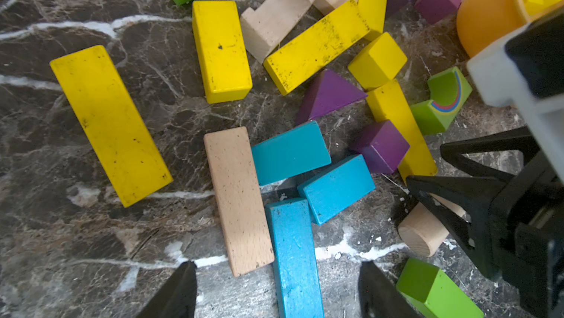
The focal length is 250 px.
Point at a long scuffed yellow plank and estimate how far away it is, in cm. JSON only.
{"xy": [85, 71], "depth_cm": 14.8}
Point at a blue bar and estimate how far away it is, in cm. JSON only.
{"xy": [300, 305], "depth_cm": 17.2}
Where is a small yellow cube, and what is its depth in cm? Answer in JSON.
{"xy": [380, 60], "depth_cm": 20.6}
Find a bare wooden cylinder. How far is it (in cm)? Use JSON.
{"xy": [422, 231], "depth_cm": 20.0}
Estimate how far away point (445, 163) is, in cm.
25.4
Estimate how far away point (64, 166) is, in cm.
15.1
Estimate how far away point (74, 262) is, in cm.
14.7
